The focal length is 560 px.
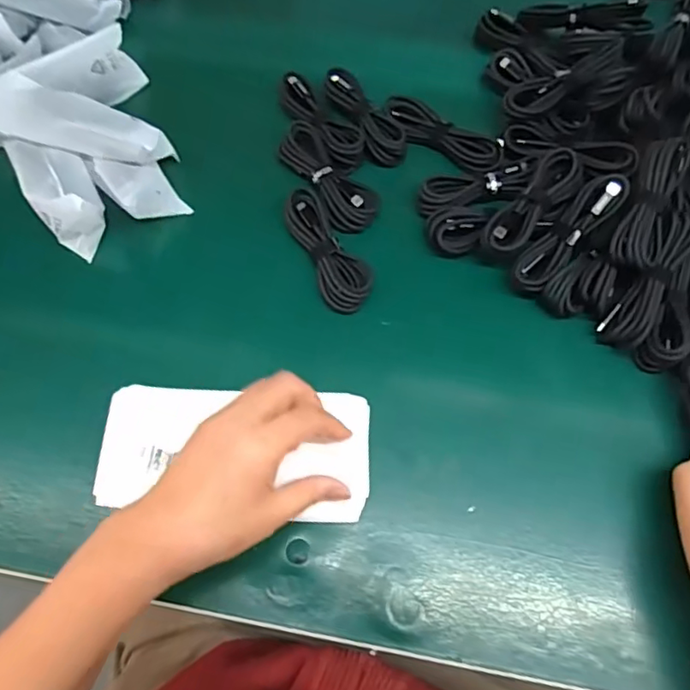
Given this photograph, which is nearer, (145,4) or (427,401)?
(427,401)

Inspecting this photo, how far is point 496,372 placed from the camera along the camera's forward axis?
0.410 m

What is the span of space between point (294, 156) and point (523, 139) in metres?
0.195

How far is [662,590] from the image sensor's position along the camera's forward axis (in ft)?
1.189

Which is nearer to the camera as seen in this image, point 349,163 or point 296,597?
point 296,597

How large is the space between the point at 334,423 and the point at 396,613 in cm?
12.6

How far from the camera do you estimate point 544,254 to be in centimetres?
42.5

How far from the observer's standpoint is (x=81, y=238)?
445 millimetres

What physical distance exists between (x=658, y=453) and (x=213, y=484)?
0.303m

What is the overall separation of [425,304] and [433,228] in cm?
6.2

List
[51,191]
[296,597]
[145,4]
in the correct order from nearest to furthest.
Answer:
[296,597], [51,191], [145,4]

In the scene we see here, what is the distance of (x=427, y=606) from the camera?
35.3 centimetres

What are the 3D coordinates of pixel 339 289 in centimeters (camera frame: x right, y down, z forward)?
(-0.4, -4.3, 43.2)

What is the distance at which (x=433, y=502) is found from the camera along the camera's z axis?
378mm

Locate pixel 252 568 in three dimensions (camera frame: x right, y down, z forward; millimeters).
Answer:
(-60, 144, 359)

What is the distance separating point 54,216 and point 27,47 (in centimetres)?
20.6

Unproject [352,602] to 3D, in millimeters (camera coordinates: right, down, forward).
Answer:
(5, 163, 356)

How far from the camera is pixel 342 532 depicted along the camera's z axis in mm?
372

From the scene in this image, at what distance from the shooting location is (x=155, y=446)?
375 millimetres

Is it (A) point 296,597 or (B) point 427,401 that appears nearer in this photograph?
(A) point 296,597

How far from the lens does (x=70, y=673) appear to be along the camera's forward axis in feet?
0.913

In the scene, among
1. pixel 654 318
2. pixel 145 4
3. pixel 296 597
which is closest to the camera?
pixel 296 597

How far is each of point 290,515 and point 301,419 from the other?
5.5 centimetres
